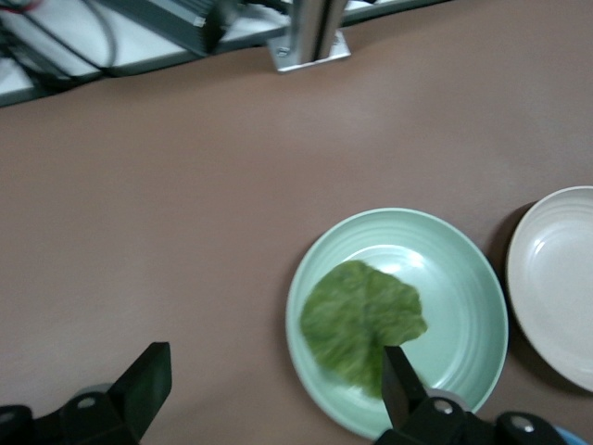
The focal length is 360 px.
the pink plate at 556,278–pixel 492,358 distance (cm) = 11.6
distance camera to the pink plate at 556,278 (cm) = 36.0
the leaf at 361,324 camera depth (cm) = 32.4
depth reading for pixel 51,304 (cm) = 30.9
